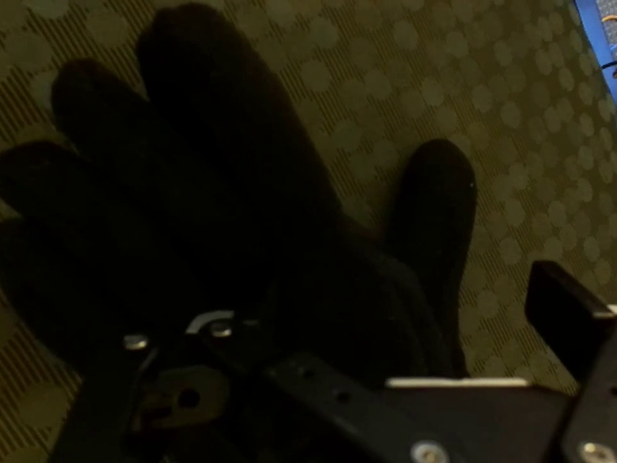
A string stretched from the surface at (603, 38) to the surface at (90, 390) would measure one hundred forty-five centimetres.
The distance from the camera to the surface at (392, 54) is twenty-two centimetres.
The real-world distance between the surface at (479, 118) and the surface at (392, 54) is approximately six centimetres.
